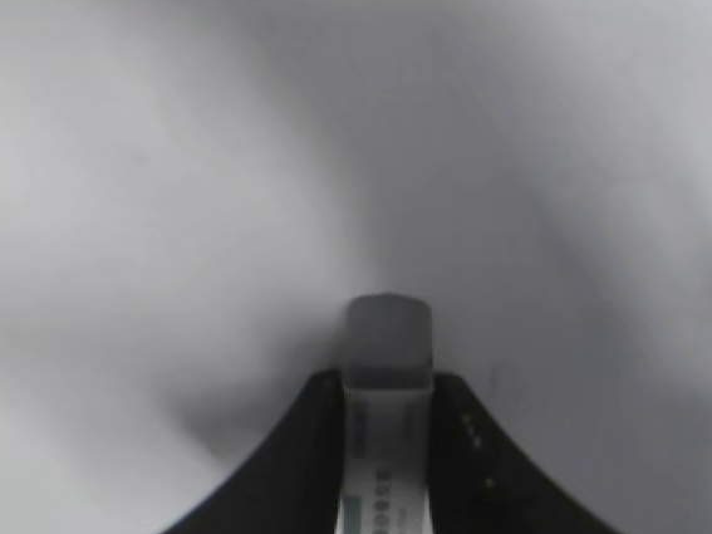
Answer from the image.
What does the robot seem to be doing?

Holding a marker-like object over a pale surface

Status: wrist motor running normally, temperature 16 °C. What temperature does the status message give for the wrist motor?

The wrist motor temperature is given as 16 °C.

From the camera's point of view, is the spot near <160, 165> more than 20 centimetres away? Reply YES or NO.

NO

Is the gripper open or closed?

Closed around an object

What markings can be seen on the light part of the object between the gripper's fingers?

It has small dark grey marks that look like printing.

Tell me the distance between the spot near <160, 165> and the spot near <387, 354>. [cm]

The distance from the spot near <160, 165> to the spot near <387, 354> is 5.1 centimetres.

